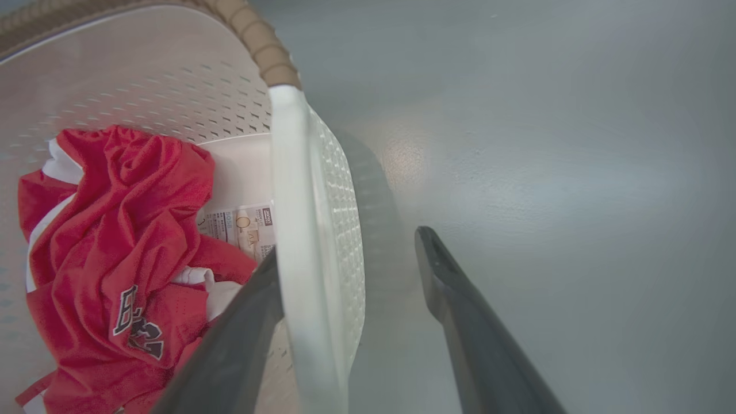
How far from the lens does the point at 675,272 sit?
0.704 ft

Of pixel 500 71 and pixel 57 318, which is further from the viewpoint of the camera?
pixel 500 71

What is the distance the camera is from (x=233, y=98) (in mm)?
187

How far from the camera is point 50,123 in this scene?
188 mm

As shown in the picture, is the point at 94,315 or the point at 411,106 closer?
the point at 94,315

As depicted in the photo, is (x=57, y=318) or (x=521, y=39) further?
(x=521, y=39)

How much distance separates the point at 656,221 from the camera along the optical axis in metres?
0.218

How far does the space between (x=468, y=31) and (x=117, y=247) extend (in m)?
0.319

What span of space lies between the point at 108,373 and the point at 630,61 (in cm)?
45.2

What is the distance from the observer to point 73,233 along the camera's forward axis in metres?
0.188

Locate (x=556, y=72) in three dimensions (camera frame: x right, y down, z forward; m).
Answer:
(0.157, -0.131, 0.232)

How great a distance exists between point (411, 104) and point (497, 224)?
0.122 meters

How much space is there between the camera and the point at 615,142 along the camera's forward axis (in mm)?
224

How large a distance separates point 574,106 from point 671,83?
0.079 metres

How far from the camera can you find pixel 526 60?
0.771 ft

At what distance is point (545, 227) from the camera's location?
0.765ft

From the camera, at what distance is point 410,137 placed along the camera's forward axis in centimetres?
23.6

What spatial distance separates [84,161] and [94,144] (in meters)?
0.015

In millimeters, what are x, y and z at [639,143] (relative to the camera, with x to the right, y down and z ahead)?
(218, -70, 221)

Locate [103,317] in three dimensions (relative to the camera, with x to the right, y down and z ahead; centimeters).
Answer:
(-17.4, 5.8, 18.4)

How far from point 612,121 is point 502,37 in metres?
0.114
